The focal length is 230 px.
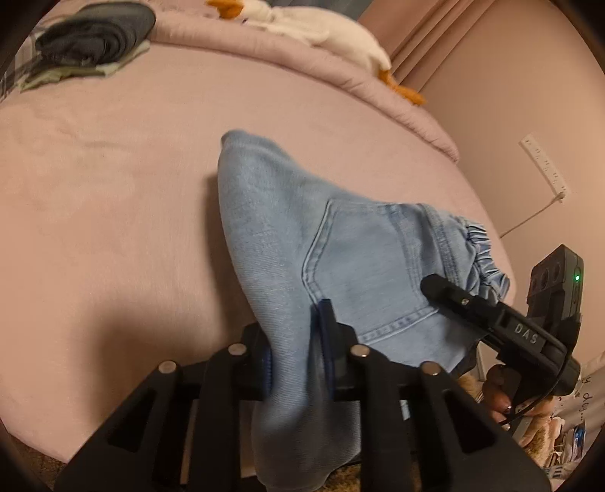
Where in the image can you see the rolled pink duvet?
(264, 44)

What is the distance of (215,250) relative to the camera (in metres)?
0.173

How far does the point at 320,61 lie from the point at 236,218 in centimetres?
61.6

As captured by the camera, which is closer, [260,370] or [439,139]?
[260,370]

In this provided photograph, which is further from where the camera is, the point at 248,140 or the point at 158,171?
the point at 158,171

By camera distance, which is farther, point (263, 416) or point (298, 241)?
point (298, 241)

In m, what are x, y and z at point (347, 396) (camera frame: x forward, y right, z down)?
(0.065, 0.015, 0.050)

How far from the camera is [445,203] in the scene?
50.4cm

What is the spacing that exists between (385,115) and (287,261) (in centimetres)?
74.5

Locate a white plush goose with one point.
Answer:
[321, 33]

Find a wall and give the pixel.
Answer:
[510,114]

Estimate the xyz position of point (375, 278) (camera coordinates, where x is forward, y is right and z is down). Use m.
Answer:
(0.161, 0.052, 0.023)

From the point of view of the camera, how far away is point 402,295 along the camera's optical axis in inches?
6.33

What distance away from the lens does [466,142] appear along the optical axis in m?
1.126

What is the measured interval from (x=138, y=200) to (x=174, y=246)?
58mm

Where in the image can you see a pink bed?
(114, 190)

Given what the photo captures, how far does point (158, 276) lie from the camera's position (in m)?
0.141

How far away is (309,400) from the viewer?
0.282 ft

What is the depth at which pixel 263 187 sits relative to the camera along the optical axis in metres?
0.143

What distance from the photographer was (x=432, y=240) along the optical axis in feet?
0.599

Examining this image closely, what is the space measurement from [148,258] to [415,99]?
1104mm
